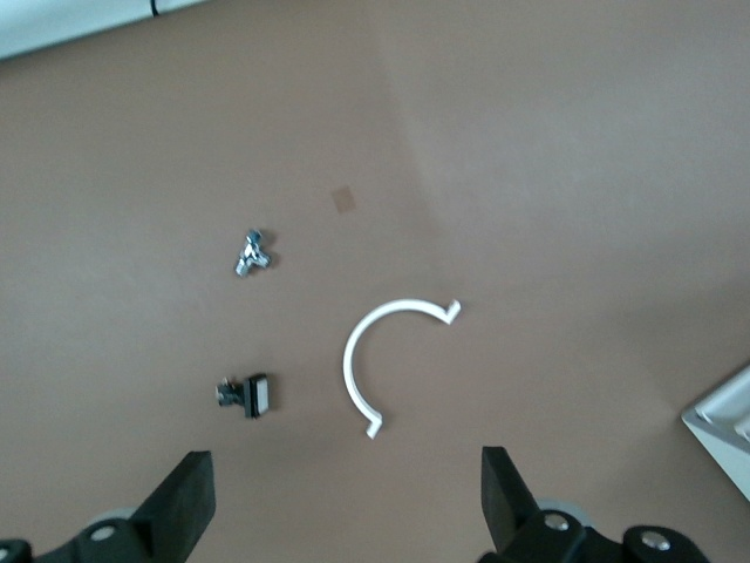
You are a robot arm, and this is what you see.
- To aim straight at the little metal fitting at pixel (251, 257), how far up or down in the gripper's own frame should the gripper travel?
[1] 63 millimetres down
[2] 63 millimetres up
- 2
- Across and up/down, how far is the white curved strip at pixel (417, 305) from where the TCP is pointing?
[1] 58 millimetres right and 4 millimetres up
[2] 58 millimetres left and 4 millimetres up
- 1
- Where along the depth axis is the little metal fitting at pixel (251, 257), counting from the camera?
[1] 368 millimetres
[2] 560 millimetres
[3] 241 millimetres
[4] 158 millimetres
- 2
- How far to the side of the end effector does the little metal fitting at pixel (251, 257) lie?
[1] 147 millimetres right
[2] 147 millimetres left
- 2
